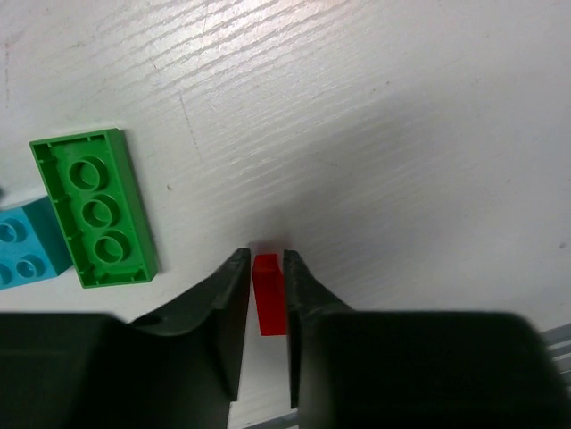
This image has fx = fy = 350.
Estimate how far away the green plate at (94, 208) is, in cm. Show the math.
Real size ≈ 3.4 cm
Opposite edges: (57, 220), (141, 197)
Size in the image = √((141 - 57)² + (220 - 197)²) = 87 px
Distance = focal length · real size / size in the image = 350 · 3.4 / 87 = 13.7 cm
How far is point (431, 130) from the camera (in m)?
0.135
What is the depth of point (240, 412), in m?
0.188
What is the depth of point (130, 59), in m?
0.131
